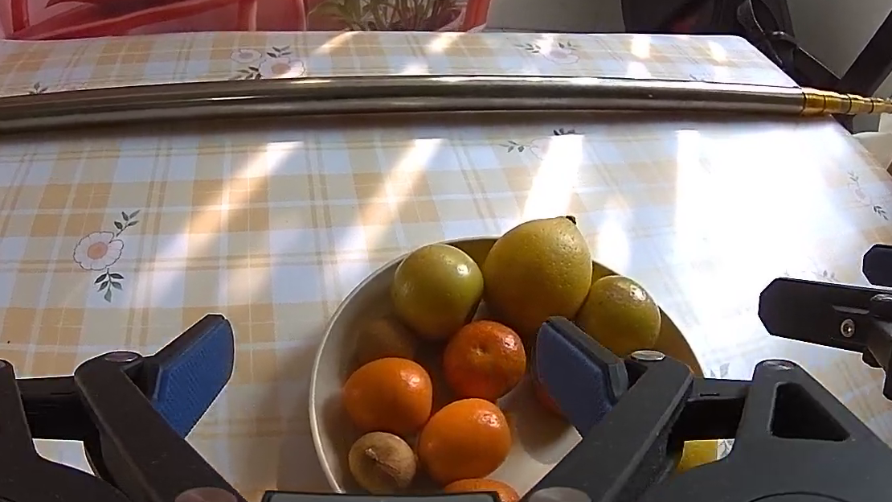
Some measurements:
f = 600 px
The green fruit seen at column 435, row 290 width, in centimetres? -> Approximately 4.4 centimetres.
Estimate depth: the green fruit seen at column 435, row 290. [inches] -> Approximately 10.9 inches.
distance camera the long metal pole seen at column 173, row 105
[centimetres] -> Approximately 41.0 centimetres.
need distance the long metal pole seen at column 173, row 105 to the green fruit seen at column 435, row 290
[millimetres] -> Approximately 243 millimetres.
